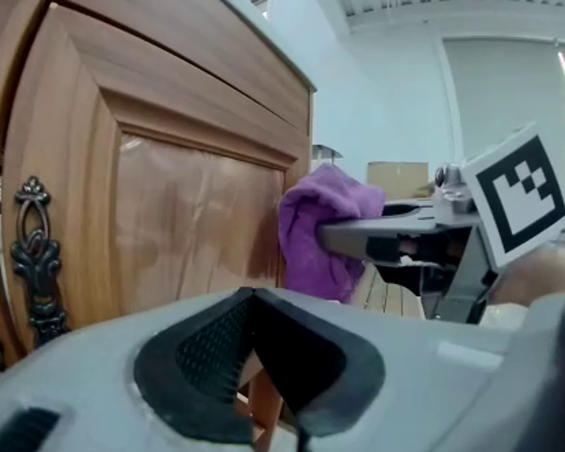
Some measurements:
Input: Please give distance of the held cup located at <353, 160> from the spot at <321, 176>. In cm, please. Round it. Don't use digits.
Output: Held cup not visible
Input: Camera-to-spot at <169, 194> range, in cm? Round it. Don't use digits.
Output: Eleven centimetres
